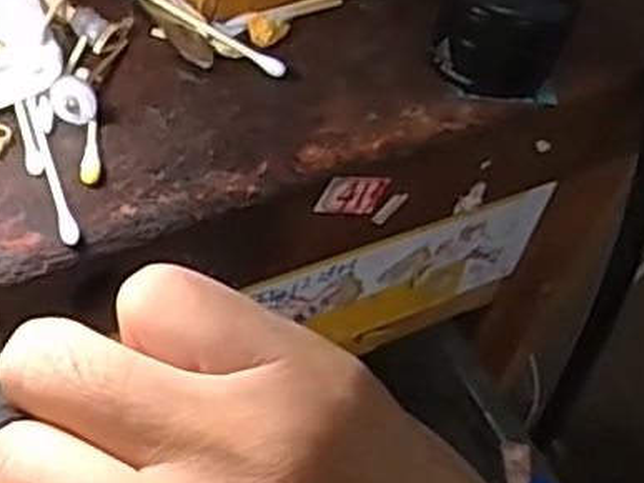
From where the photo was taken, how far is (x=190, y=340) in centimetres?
17.2

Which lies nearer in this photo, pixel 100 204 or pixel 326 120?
pixel 100 204

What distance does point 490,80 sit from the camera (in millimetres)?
331

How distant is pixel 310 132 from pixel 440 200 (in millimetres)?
61

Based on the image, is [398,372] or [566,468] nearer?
[398,372]

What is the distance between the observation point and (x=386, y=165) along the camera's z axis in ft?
1.002

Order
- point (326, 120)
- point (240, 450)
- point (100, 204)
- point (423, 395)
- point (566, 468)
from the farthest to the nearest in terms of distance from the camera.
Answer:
point (566, 468), point (423, 395), point (326, 120), point (100, 204), point (240, 450)

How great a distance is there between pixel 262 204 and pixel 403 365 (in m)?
0.247

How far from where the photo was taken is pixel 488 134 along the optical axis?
1.068 ft

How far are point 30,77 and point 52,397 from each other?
150 millimetres

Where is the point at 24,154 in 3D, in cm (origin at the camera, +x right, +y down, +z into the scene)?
(-8.7, -2.6, 27.2)

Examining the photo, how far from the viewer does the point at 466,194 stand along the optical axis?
13.48 inches

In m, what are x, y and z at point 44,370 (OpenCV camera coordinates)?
(-0.050, 0.023, 0.167)

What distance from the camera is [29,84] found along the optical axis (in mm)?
285

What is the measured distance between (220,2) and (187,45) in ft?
0.061

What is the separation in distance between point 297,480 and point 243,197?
0.134 meters

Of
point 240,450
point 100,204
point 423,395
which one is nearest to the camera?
point 240,450

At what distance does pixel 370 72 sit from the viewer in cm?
32.8

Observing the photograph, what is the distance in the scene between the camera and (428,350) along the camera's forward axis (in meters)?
0.488

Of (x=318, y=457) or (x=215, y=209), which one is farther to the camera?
(x=215, y=209)

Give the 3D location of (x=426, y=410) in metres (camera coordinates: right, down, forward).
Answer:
(0.052, 0.086, 0.502)

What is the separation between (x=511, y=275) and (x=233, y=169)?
0.206m

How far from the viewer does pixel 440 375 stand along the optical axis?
18.97 inches
